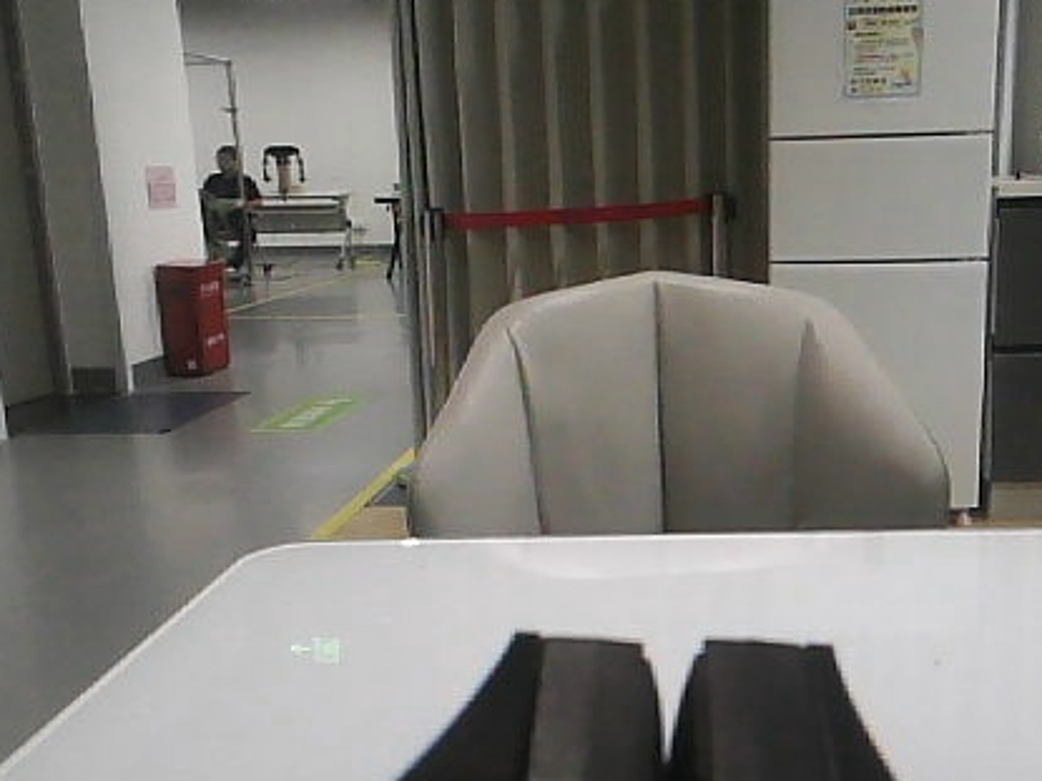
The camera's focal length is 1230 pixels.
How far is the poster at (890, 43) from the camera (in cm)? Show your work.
Real span ~ 18.4 cm
Endpoints: (844, 43), (922, 43)
Span in the image = 922 - 844 = 78 px
Depth = focal length * real span / span in the image = 1230 * 18.4 / 78 = 290.2 cm
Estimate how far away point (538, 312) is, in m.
1.185
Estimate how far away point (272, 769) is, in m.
0.592
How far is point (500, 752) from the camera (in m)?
0.094
